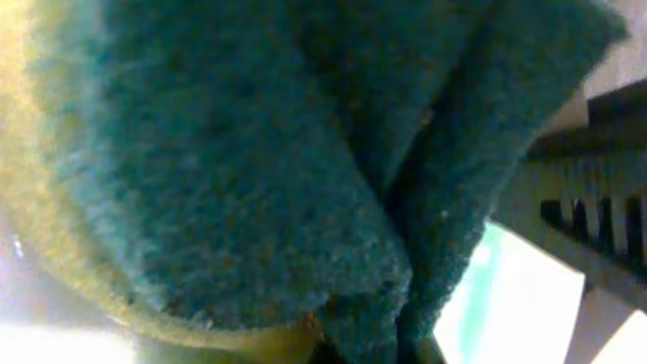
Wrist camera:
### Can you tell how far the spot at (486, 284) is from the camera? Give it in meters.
0.126 m

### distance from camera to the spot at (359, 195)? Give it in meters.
0.084 m

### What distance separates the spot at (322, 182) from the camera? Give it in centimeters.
8.1 cm

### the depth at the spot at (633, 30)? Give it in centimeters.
12.8 cm

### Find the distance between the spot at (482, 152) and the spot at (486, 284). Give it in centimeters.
4.9 cm

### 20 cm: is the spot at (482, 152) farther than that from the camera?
no

